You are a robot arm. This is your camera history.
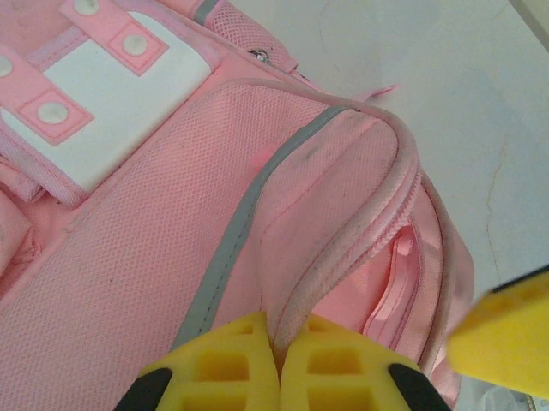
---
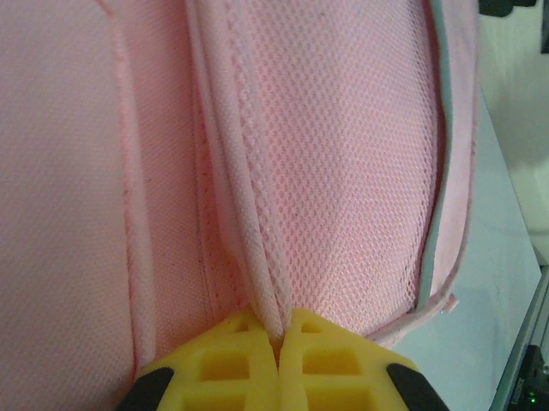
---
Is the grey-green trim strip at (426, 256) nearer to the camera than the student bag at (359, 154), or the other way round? the student bag
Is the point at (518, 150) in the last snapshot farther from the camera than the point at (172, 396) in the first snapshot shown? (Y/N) Y
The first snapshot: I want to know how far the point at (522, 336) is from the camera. 13.5 cm
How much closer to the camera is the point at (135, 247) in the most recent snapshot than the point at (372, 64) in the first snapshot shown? 31.0 cm
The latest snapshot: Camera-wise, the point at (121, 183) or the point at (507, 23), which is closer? the point at (121, 183)
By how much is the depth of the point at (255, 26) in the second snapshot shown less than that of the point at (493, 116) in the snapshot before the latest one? 33.6 cm
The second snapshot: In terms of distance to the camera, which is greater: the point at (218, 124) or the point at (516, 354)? the point at (516, 354)
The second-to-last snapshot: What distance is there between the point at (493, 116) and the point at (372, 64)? 17.0 cm
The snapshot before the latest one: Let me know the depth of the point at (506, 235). 36.4 cm
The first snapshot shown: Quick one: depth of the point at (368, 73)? 37.8 cm
